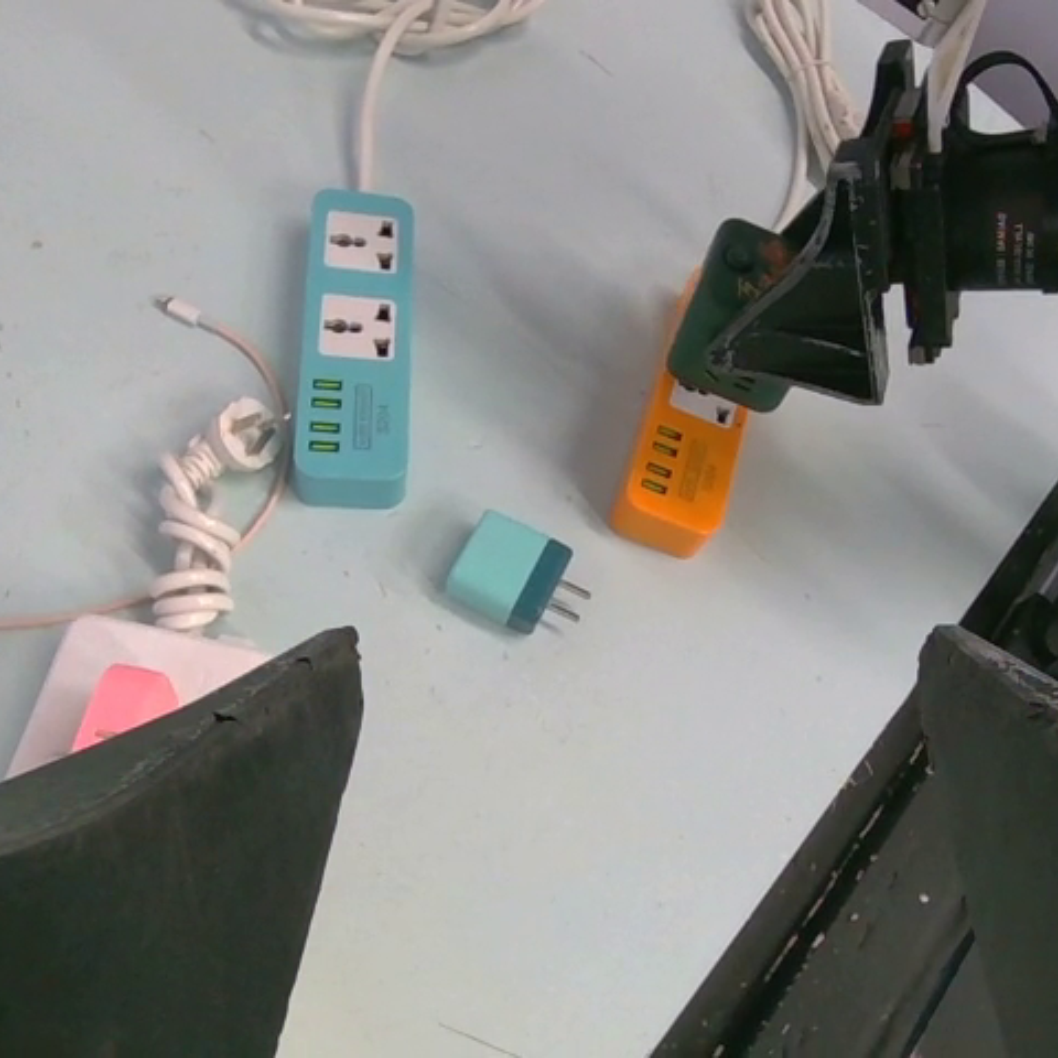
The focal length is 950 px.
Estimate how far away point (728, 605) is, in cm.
47.6
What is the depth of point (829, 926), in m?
0.427
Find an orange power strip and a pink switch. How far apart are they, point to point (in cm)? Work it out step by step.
Orange power strip: at (677, 486), depth ≈ 45.7 cm
Pink switch: at (131, 695), depth ≈ 30.5 cm
Offset across the image ≈ 19.6 cm
Depth offset = 45.7 - 30.5 = 15.2 cm
Distance = √(offset across the image² + depth offset²) = √(19.6² + 15.2²) = 24.8 cm
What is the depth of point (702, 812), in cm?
43.1
